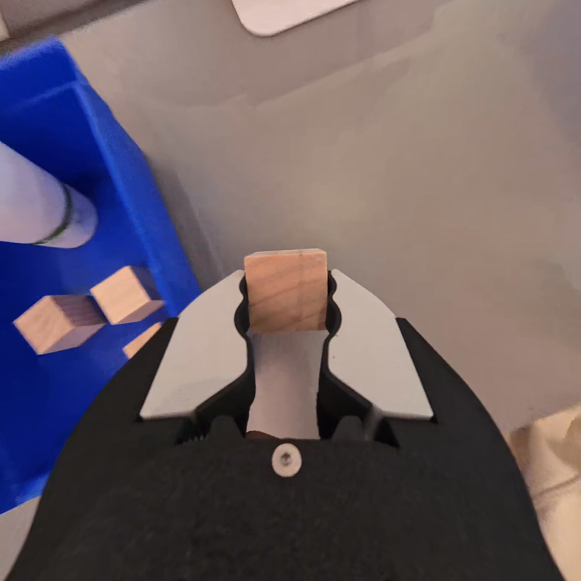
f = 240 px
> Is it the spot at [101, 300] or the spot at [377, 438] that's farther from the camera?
the spot at [101, 300]
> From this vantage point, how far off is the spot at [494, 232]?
about 10.0 in
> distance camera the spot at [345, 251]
about 10.1 in
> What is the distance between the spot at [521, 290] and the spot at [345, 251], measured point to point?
about 7.2 in
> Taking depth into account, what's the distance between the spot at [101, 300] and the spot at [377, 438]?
about 9.7 in
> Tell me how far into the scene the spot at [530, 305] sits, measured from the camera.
about 9.8 in
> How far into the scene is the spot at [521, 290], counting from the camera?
about 9.9 in
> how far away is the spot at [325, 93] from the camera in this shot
about 10.5 in
